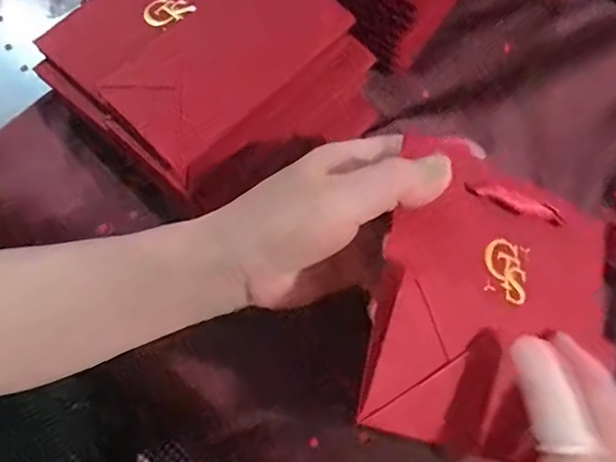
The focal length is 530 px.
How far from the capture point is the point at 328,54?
310 mm

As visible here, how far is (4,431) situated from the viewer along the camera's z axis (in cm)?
35.9

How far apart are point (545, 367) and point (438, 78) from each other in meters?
0.22

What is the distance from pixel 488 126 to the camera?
0.36 meters

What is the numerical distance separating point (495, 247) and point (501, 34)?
20.0 cm

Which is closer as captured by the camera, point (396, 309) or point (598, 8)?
point (396, 309)

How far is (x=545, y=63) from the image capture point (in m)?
0.38

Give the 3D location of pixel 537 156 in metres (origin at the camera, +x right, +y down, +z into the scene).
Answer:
(0.151, -0.049, 0.355)

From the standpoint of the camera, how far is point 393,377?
0.22 meters

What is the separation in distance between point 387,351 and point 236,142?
5.46 inches

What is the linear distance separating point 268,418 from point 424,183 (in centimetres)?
15.6

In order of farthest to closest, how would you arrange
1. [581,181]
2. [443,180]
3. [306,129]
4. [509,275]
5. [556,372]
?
[581,181] → [306,129] → [509,275] → [443,180] → [556,372]

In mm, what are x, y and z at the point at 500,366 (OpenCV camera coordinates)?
(87, 61, 241)

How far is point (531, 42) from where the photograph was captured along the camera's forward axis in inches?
15.22

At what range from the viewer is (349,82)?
1.058 ft

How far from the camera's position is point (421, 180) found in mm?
236

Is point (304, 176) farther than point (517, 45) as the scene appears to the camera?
No

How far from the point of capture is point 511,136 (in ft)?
1.18

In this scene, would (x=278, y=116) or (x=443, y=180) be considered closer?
(x=443, y=180)

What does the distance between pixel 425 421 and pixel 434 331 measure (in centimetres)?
3.8

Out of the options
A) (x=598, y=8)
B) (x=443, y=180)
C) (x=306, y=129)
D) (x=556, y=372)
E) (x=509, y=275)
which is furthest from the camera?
(x=598, y=8)

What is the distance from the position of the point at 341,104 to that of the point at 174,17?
4.41 inches

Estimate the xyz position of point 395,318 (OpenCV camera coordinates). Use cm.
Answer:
(3.6, 3.6, 21.9)
